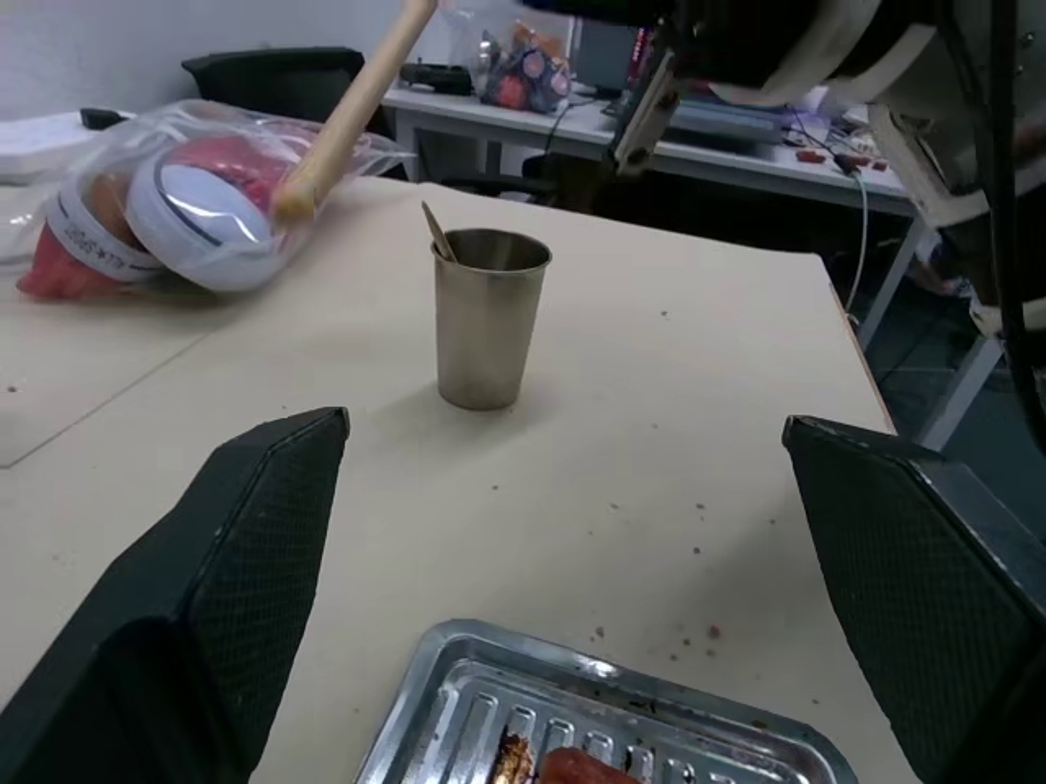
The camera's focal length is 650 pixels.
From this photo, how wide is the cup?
5.1 centimetres

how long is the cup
9.8 centimetres

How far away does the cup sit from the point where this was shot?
32.6 centimetres

